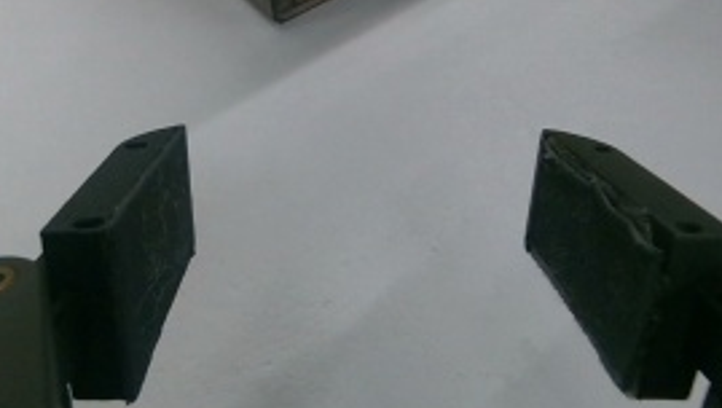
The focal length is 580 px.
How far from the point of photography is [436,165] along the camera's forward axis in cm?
17.9

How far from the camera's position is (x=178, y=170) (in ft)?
0.323

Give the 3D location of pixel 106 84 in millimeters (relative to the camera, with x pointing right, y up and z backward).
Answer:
(-92, 43, -201)

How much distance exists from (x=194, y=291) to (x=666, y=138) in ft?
0.489

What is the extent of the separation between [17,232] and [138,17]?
10.1cm

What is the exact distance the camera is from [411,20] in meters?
0.219

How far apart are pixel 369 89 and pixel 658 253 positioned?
0.134m

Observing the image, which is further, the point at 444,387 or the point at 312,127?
the point at 312,127

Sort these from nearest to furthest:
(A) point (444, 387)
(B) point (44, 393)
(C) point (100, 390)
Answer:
(B) point (44, 393) < (C) point (100, 390) < (A) point (444, 387)

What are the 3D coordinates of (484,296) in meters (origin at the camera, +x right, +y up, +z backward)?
(0.032, -0.024, -0.155)

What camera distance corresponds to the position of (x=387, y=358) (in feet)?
0.475

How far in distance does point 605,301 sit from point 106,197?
73 mm

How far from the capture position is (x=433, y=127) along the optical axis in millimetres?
188

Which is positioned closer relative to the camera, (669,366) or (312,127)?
(669,366)

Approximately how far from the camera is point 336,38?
213mm

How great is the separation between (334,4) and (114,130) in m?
0.097

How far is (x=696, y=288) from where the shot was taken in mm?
77

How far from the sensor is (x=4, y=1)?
9.10 inches

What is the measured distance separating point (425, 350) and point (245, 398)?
0.045m

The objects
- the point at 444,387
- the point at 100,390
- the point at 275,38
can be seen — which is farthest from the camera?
the point at 275,38

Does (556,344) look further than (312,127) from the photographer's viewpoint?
No

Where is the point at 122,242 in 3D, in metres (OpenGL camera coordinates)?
(-0.031, -0.005, -0.074)

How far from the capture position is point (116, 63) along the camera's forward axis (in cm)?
20.8
